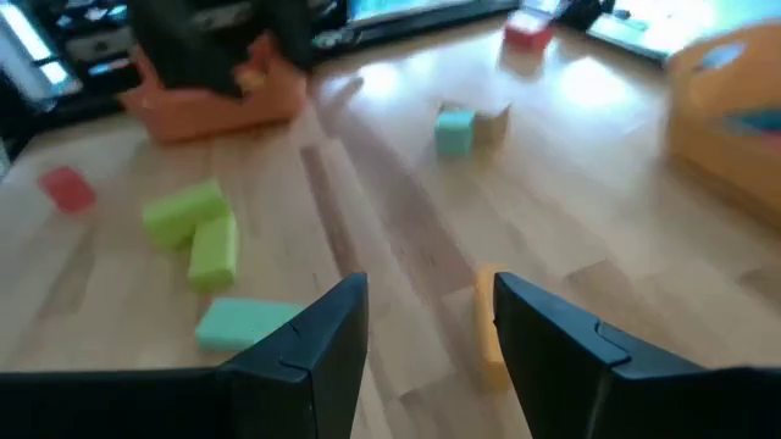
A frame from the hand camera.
**Question:** where is the light green bar block at (215, 242) relative to the red block at (64, 183) in camera left/right, up/down, forward/back terms?
(A) left 16.9 centimetres, up 5.0 centimetres, back 6.5 centimetres (B) right 16.9 centimetres, down 5.0 centimetres, back 6.5 centimetres (C) right 16.9 centimetres, up 5.0 centimetres, back 6.5 centimetres (D) left 16.9 centimetres, down 5.0 centimetres, back 6.5 centimetres
**Answer:** (B) right 16.9 centimetres, down 5.0 centimetres, back 6.5 centimetres

**Question:** Tell me if the light green bar block at (215, 242) is up or down from the teal block at (454, 132) in this photo.
(A) up (B) down
**Answer:** (B) down

**Question:** In this wrist-camera shot, is the red block at (64, 183) to the right or the left of the teal block at (454, 132)?
(A) left (B) right
**Answer:** (A) left

